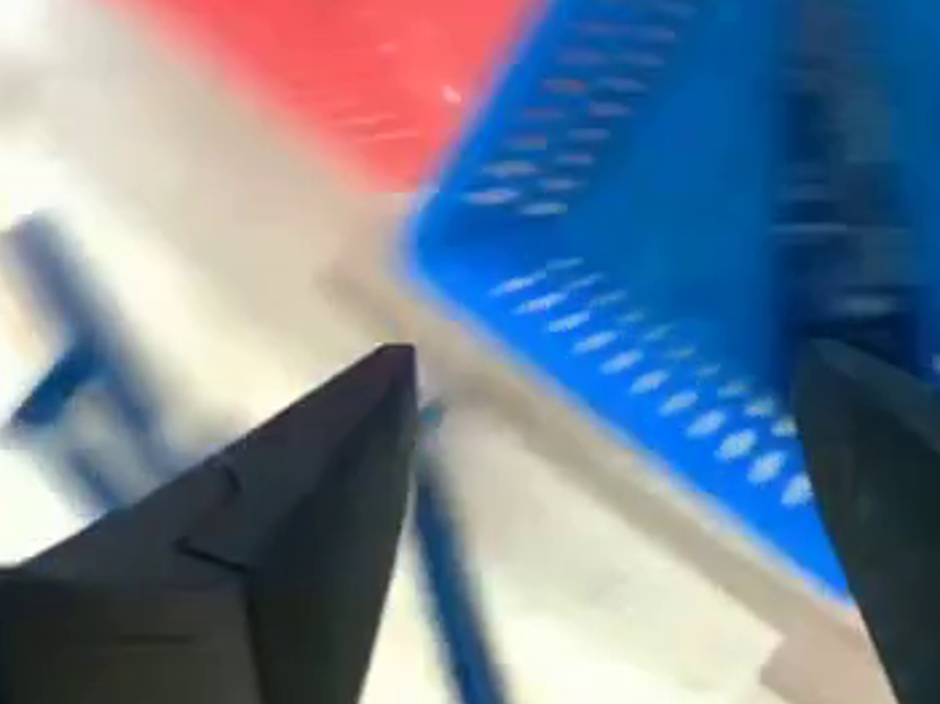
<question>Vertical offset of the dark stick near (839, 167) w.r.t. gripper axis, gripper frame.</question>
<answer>Target offset 0.4 centimeters up.</answer>
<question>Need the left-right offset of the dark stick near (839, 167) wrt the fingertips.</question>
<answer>Best guess: 5.4 centimeters right.</answer>
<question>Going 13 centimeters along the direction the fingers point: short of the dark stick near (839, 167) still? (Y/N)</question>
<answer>N</answer>
